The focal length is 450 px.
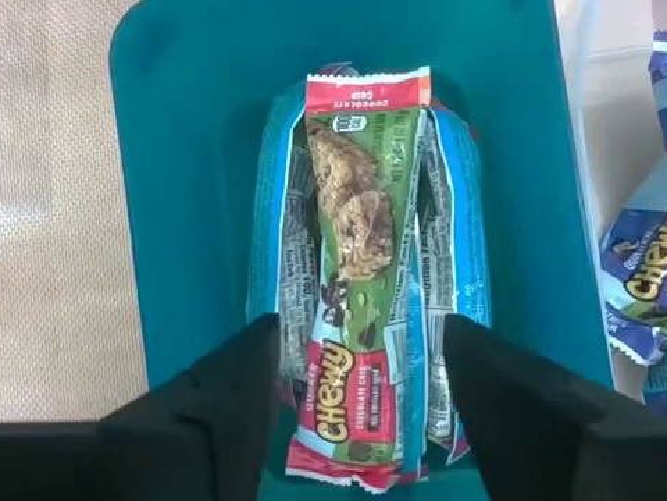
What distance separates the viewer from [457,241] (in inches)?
6.22

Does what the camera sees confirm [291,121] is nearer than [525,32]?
No

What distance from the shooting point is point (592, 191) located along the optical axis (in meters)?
0.19

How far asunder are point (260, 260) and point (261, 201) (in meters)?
0.02

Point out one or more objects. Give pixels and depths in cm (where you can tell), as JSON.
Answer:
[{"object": "multicoloured granola bar", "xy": [353, 265], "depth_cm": 14.9}, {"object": "teal tray", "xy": [195, 167]}]

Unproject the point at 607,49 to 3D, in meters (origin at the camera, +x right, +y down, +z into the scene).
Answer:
(0.114, -0.083, 0.190)

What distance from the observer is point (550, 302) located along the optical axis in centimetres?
15.2

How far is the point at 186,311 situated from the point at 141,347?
7.2 cm

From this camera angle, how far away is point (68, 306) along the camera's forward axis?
0.20m

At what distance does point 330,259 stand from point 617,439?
0.11 m

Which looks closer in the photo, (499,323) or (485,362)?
(485,362)

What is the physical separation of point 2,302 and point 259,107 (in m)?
0.15

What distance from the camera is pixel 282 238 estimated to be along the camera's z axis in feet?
0.53

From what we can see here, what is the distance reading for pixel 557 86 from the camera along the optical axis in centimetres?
13.3

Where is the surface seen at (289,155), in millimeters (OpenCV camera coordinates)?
(-16, -34, 160)

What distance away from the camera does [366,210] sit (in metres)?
0.15

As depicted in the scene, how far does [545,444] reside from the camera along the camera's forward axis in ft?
0.22

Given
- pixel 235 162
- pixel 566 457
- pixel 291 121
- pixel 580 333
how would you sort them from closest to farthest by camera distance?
pixel 566 457
pixel 580 333
pixel 291 121
pixel 235 162
